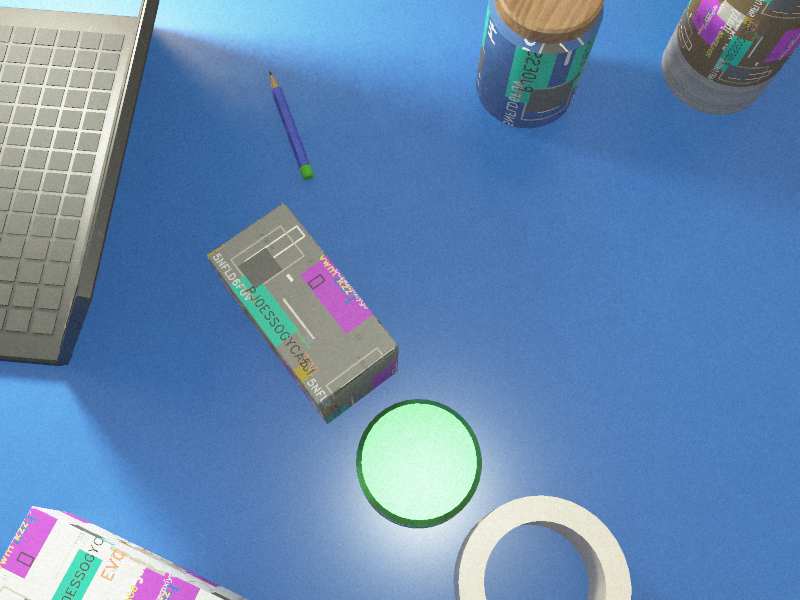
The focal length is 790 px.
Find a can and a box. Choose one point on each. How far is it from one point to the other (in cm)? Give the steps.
Can: at (418, 463), depth ≈ 52.6 cm
Box: at (306, 312), depth ≈ 52.0 cm
Difference across the image ≈ 12.5 cm
Depth difference = 52.6 - 52.0 = 0.6 cm
Straight-line distance = sqrt(difference across the image^2 + depth difference^2) = sqrt(12.5^2 + 0.6^2) = 12.5 cm
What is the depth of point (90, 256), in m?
0.418
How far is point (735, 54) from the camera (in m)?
0.582
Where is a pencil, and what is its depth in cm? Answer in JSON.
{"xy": [291, 130], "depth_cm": 63.7}
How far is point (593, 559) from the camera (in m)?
0.508
